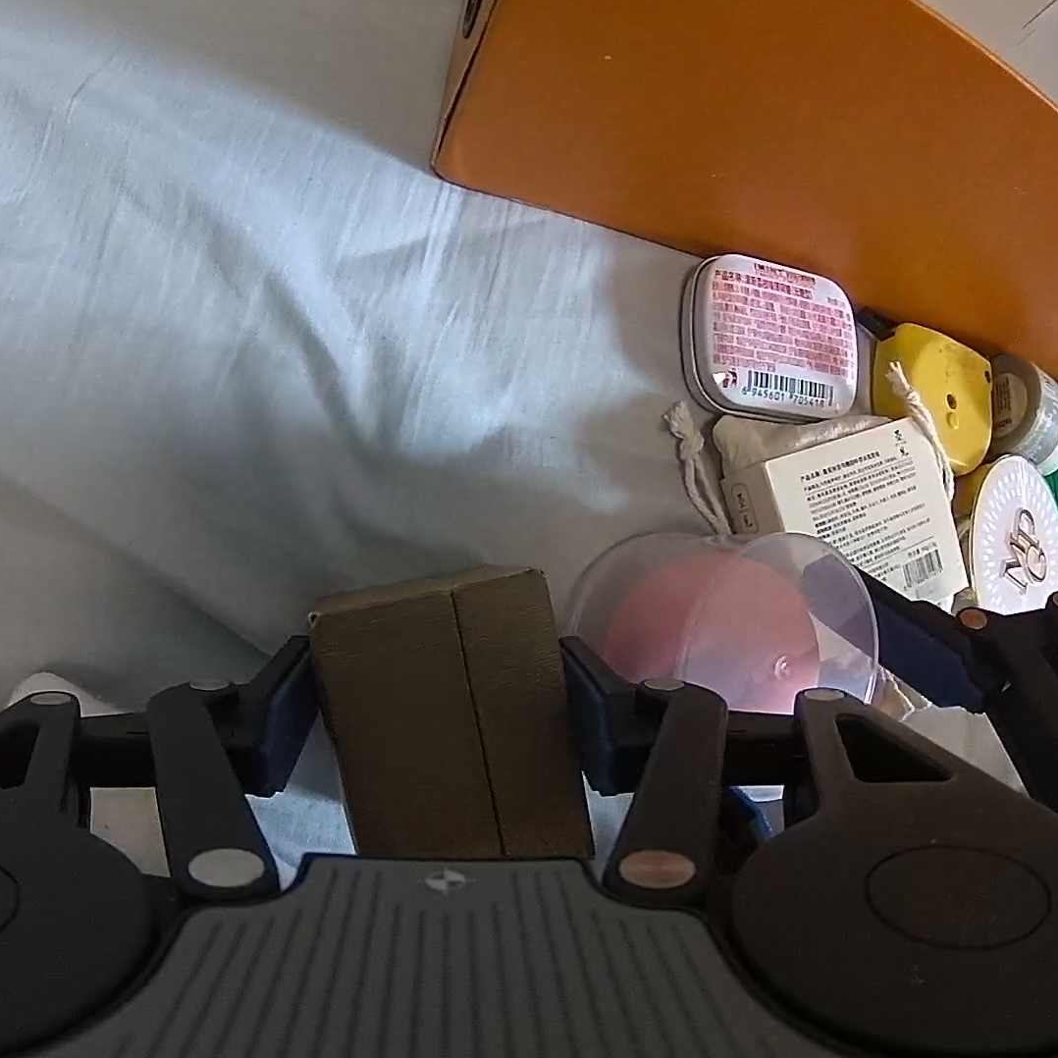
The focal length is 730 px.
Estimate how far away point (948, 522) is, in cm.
18.0
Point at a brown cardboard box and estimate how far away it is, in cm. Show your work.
Pixel: (443, 691)
Endpoints: (335, 746), (566, 707)
Apparent size = √((566 − 335)² + (746 − 707)²) = 234 px
Real size ≈ 3.9 cm
Depth = focal length × real size ÷ apparent size = 730 × 3.9 ÷ 234 = 12.2 cm
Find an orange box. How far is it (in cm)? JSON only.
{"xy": [912, 102], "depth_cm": 11.7}
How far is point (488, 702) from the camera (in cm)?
11.8
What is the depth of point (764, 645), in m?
0.138
